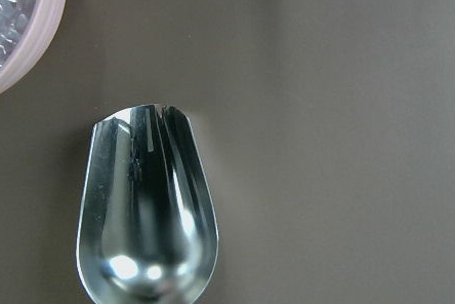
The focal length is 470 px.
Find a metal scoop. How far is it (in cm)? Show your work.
Pixel: (147, 231)
Edges: (78, 228), (216, 228)
Apparent size = 216 - 78 = 138 px
Physical size ~ 9.7 cm
Distance = focal length * physical size / apparent size = 470 * 9.7 / 138 = 33.0 cm
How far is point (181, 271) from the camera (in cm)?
33.2
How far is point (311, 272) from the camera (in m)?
0.36
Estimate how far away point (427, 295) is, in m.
0.36
